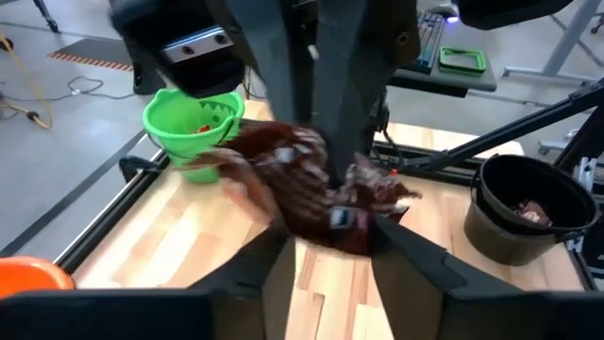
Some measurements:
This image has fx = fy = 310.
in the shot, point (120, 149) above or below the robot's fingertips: above
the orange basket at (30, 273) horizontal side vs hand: left
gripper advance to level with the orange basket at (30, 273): 155 millimeters
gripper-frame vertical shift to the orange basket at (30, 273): 145 millimeters down
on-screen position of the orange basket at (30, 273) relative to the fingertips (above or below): below
